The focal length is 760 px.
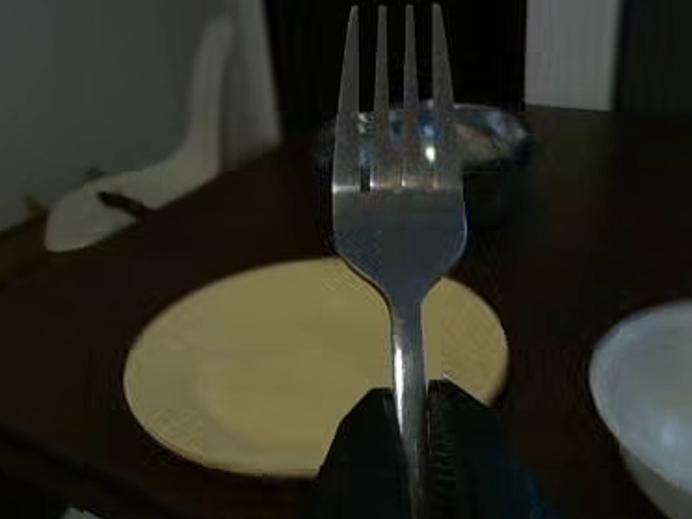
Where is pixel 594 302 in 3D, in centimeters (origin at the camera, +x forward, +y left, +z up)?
(44.3, -14.5, -2.5)

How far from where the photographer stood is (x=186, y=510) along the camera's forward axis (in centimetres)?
31.9

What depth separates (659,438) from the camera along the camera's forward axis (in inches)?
12.21

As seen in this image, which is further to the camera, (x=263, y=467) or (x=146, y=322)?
(x=146, y=322)

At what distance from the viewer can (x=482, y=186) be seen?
0.517 metres

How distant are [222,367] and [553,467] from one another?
0.609ft

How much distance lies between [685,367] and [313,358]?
18.9cm

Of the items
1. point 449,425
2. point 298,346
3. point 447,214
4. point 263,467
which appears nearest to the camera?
point 449,425

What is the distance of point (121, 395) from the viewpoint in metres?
0.405

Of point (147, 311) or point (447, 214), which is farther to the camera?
point (147, 311)

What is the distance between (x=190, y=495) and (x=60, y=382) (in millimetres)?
140

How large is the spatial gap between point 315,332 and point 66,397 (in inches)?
5.71

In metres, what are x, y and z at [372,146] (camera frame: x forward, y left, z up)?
(0.139, -0.005, 0.020)

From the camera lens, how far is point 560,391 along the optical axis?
14.40 inches

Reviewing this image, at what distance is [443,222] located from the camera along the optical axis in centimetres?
12.8

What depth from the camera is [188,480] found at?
334 millimetres

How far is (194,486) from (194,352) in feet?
0.350

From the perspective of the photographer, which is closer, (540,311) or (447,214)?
(447,214)

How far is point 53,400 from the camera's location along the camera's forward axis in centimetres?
40.5

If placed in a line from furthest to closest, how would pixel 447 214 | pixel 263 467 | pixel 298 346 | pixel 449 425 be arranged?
1. pixel 298 346
2. pixel 263 467
3. pixel 447 214
4. pixel 449 425

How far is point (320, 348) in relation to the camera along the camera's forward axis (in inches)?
16.79

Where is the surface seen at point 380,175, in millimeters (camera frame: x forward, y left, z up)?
(134, -6, 15)

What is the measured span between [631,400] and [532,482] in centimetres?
25.2
